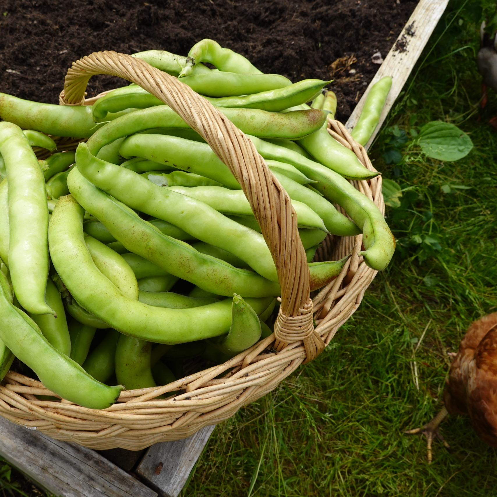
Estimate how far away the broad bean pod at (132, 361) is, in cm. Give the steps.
Edges: (129, 336), (129, 389)
True size ≈ 4.4 cm
Size in pixels = 389 - 336 = 53 px
Focal length ≈ 850 px
Depth = focal length · true size / size in pixels = 850 · 4.4 / 53 = 70.6 cm
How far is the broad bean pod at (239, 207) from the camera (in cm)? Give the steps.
Edges: (164, 187), (318, 215)
True size ≈ 12.9 cm
Size in pixels = √((318 - 164)² + (215 - 187)²) = 157 px
Depth = focal length · true size / size in pixels = 850 · 12.9 / 157 = 69.8 cm
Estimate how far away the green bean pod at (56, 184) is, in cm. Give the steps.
Edges: (58, 173), (57, 199)
True size ≈ 2.4 cm
Size in pixels = √((58 - 57)² + (199 - 173)²) = 26 px
Depth = focal length · true size / size in pixels = 850 · 2.4 / 26 = 78.5 cm
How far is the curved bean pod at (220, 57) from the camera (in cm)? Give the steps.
Edges: (179, 75), (262, 72)
True size ≈ 7.9 cm
Size in pixels = √((262 - 179)² + (75 - 72)²) = 83 px
Depth = focal length · true size / size in pixels = 850 · 7.9 / 83 = 80.9 cm
